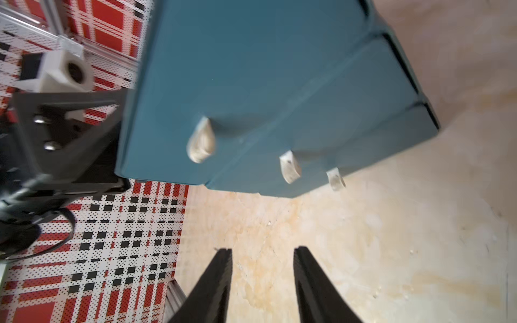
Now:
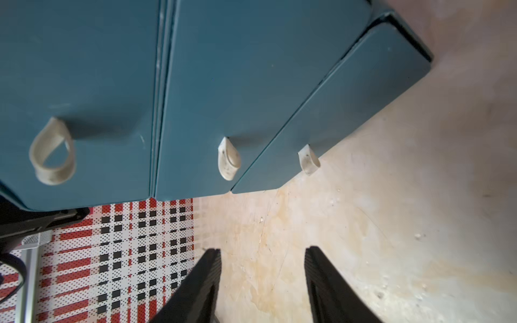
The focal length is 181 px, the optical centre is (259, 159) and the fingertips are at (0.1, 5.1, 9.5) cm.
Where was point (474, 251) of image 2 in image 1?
[451, 266]
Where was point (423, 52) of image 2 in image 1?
[432, 116]
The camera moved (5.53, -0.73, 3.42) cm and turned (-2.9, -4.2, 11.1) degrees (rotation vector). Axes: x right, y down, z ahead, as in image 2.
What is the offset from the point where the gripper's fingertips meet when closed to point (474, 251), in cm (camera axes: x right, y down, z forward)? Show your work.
Match in image 1: (451, 266)
Lens distortion: small, but non-square pixels can throw off triangulation
Depth: about 10.1 cm
Right of the camera: about 12.0 cm
Down from the camera: about 4.8 cm
Offset = (right, down, depth) - fingertips = (12.0, 4.8, 10.1) - (0.1, 5.1, 9.5) = (11.9, -0.3, 0.6) cm
Between the fingers? no
